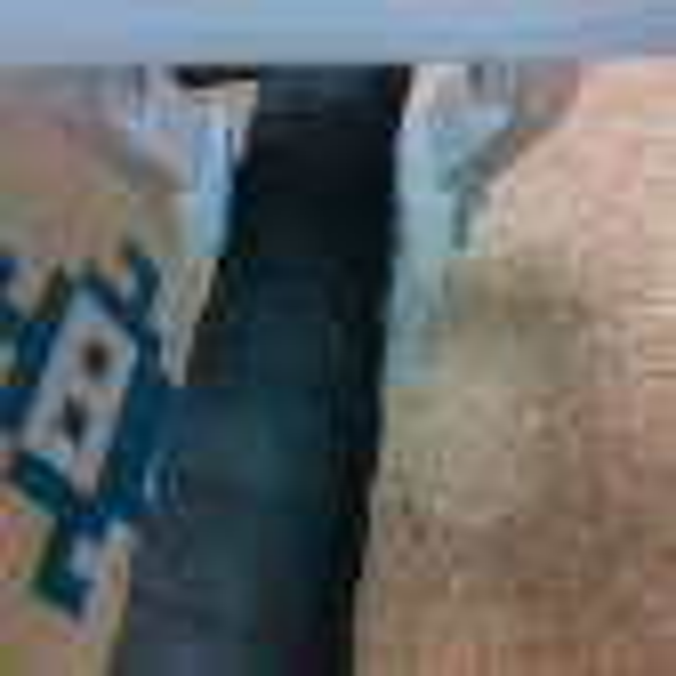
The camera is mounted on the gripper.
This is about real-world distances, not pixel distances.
1. How far is the spot at pixel (591,325) to the spot at pixel (28,277)? Tell me briefly.
188 mm or so.
2. Not the pixel distance, the real one: how far is the spot at pixel (615,639) from the spot at pixel (28,486)? Tell me briefly.
approx 158 mm
3. Does the spot at pixel (591,325) appear closer to the camera than the spot at pixel (615,639) in this picture? (Y/N)
N
4. Distance, the spot at pixel (213,591) to the spot at pixel (607,519)? Tell me briefly.
Around 157 mm.
5. Of the spot at pixel (213,591) and the spot at pixel (28,486), which lies nearer to the camera? Tell me briefly.
Looks like the spot at pixel (213,591).
